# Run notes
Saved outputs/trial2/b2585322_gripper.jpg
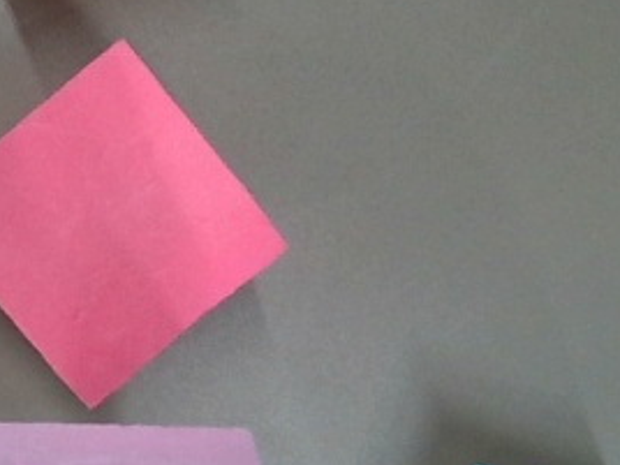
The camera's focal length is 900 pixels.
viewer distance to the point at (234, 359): 268 millimeters
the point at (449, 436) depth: 288 millimeters
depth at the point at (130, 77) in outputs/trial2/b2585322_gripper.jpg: 195 millimeters
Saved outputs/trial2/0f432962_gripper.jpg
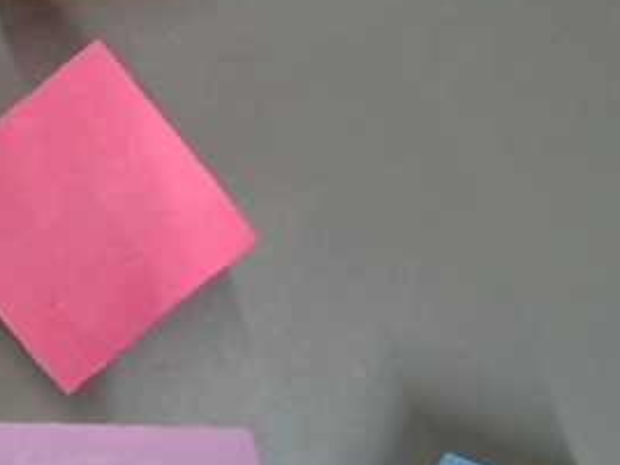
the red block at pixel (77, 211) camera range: 203 millimeters
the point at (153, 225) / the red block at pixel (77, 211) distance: 18 millimeters
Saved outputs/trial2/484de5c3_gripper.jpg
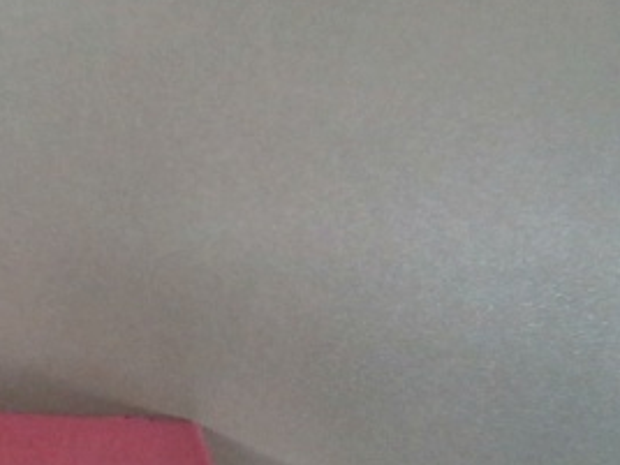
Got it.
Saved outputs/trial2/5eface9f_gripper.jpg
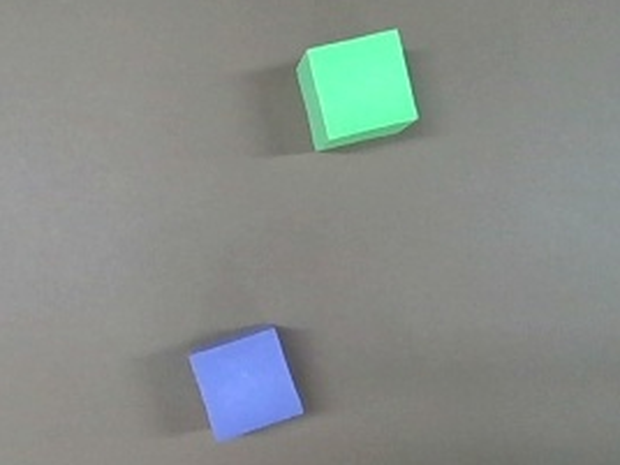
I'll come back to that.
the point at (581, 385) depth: 674 millimeters
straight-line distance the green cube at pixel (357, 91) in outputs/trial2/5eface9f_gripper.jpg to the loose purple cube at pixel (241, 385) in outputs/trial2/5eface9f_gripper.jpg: 205 millimeters
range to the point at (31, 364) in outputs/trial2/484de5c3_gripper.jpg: 198 millimeters
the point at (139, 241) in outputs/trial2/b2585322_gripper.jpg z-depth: 199 millimeters
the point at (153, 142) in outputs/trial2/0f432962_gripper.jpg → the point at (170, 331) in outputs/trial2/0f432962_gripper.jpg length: 83 millimeters
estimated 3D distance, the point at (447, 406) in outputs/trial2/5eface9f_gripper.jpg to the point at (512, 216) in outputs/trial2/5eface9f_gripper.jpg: 143 millimeters
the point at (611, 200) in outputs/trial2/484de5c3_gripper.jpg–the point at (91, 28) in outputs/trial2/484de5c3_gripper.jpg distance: 127 millimeters
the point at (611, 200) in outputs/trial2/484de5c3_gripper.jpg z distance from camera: 225 millimeters
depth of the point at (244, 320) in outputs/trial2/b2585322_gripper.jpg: 268 millimeters
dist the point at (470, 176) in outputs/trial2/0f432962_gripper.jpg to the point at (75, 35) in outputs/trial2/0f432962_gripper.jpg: 129 millimeters
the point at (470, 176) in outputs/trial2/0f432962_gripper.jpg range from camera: 293 millimeters
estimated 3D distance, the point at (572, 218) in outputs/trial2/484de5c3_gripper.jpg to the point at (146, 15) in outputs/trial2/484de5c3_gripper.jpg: 109 millimeters
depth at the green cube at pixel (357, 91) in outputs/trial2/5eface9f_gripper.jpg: 600 millimeters
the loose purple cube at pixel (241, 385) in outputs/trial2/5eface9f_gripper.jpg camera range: 583 millimeters
